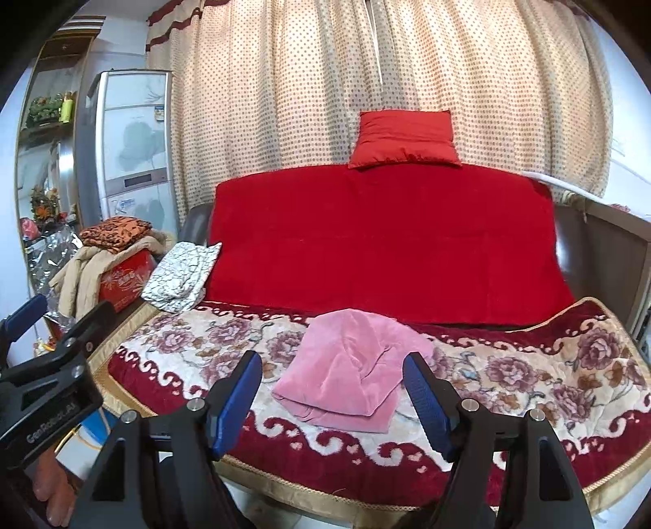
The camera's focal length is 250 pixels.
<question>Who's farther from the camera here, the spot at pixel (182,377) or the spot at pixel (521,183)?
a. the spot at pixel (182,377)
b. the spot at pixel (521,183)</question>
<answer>b</answer>
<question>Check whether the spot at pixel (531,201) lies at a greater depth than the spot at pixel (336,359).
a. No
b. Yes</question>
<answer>b</answer>
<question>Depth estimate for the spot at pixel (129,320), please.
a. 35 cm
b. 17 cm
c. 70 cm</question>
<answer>c</answer>
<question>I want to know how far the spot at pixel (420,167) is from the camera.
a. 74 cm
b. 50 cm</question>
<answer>a</answer>
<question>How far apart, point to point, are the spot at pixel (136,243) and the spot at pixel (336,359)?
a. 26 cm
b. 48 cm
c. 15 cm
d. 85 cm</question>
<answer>d</answer>
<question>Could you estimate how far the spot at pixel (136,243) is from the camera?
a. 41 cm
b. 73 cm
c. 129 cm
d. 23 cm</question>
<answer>b</answer>
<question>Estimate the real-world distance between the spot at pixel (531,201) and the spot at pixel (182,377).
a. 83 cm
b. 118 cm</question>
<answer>b</answer>
